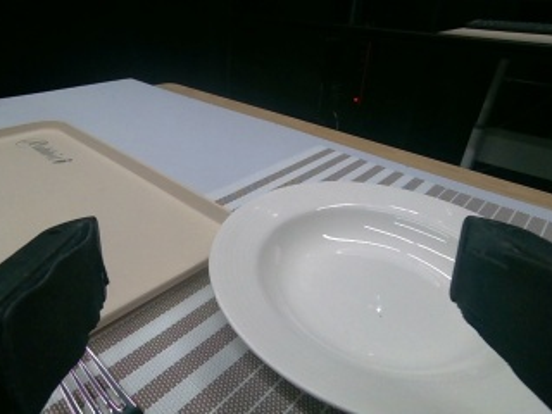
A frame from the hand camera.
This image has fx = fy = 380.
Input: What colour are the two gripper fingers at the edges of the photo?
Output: Black
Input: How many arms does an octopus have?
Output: An octopus has eight arms.
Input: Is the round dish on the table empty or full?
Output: Empty
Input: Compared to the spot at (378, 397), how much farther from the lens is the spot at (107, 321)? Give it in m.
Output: 0.049 metres.
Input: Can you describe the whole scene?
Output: A white plate sits on a striped placemat on a pale tabletop, beside a beige tray with dark writing on it. The tines of a metal fork show near the bottom, and two dark gripper fingers reach in from the sides. The background is mostly dark, with a small red light.
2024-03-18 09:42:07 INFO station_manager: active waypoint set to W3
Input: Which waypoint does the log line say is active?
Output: W3
